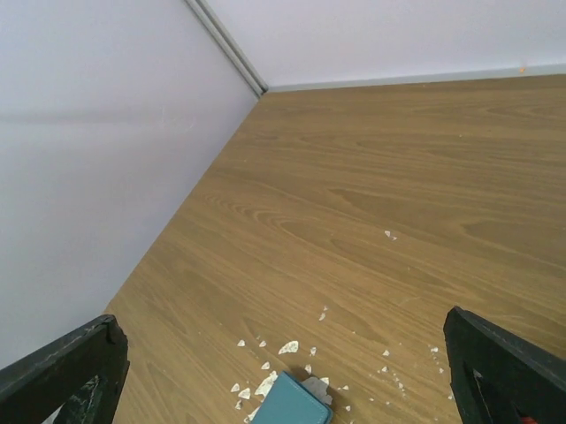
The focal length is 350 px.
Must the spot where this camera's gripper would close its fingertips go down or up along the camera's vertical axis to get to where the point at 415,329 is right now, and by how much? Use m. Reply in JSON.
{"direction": "down", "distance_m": 0.080}

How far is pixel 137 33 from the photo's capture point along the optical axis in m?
0.64

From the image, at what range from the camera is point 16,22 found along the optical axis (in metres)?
0.53

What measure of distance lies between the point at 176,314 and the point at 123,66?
1.511 feet

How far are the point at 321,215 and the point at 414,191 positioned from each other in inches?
5.02

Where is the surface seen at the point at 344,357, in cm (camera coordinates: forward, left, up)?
(35.7, -6.2, -14.9)

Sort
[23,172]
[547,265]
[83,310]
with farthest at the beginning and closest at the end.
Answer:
[83,310], [23,172], [547,265]

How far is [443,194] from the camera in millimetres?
398

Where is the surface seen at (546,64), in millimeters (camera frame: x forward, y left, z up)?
(415, -317, 180)

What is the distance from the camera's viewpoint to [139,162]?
0.69 meters

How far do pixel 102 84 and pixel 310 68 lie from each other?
1.277 feet

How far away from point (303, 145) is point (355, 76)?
161 millimetres

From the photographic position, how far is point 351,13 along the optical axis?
1.682 ft

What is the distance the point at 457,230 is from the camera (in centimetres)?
36.5

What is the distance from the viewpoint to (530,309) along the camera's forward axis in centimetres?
29.2

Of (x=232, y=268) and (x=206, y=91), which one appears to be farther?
(x=206, y=91)

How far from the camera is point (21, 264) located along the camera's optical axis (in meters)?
0.60

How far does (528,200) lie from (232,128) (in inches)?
24.77

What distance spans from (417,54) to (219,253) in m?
0.43

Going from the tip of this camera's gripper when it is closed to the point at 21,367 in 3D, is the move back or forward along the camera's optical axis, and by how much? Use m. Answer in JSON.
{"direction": "back", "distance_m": 0.030}

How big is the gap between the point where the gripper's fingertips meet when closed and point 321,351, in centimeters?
30.4

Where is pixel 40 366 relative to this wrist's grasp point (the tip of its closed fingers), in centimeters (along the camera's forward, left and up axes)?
(-2.8, 4.9, 0.3)

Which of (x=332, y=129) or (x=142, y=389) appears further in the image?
(x=332, y=129)

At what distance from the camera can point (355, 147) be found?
525 millimetres

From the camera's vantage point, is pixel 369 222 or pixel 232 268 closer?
pixel 369 222

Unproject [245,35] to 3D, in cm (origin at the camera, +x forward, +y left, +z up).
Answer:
(71.1, 8.1, 36.8)

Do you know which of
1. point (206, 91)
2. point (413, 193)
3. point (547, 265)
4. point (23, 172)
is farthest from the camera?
point (206, 91)
